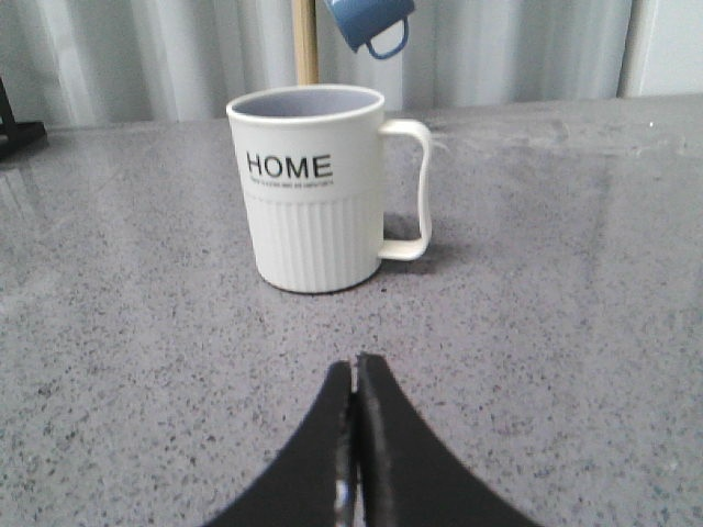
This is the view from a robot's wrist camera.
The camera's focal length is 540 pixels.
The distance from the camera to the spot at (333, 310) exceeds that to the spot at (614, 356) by 4.3 cm.
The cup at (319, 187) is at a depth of 25.5 cm.
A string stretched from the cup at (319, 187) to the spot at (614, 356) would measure 15.1 cm.
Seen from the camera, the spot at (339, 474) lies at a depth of 7.3 cm.
